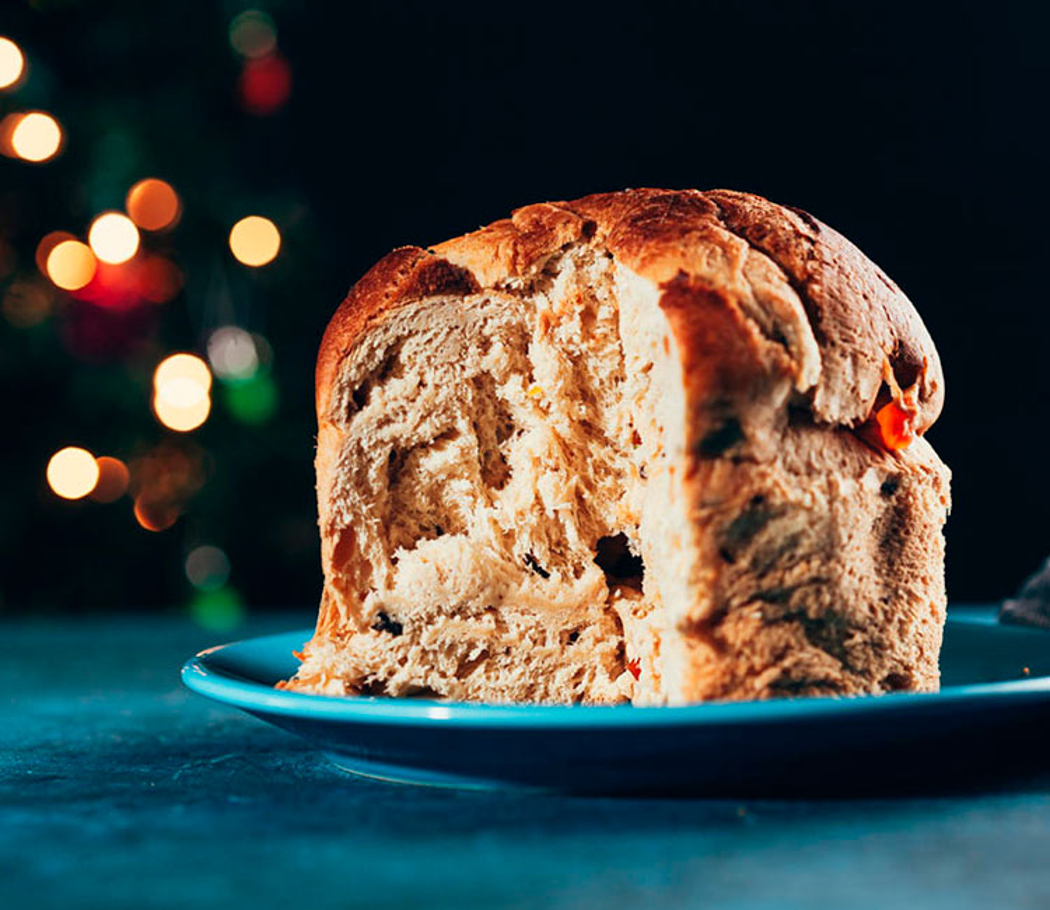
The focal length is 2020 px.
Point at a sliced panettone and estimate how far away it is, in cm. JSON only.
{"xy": [627, 464], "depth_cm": 56.0}
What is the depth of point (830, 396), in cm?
51.2
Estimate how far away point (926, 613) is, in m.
0.529
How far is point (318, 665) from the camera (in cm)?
56.3
